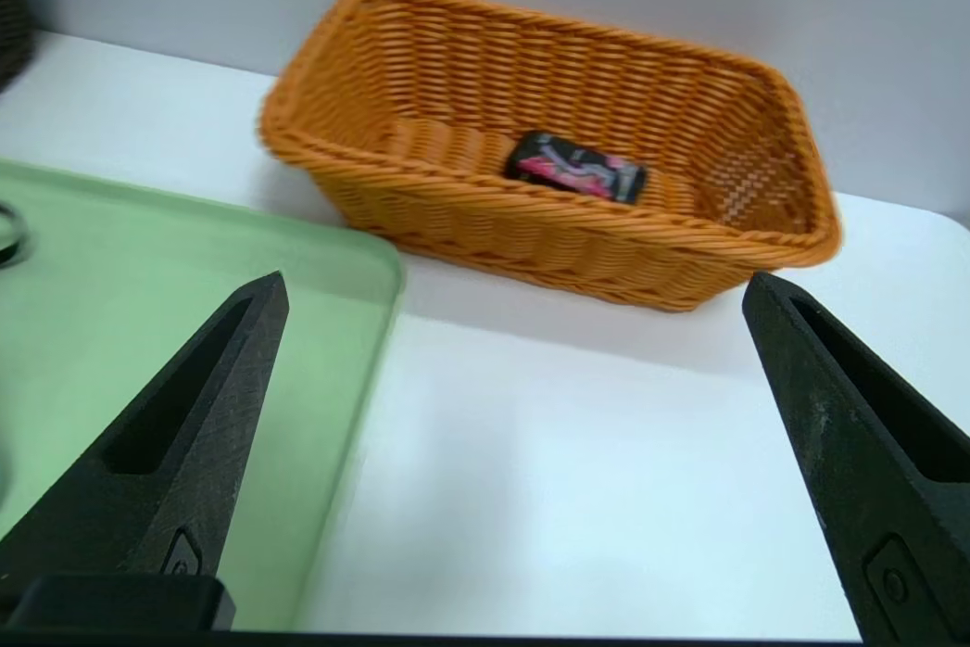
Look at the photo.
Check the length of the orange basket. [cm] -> approx. 29.1 cm
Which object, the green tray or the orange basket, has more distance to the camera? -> the orange basket
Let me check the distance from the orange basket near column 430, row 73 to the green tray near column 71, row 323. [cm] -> approx. 27.6 cm
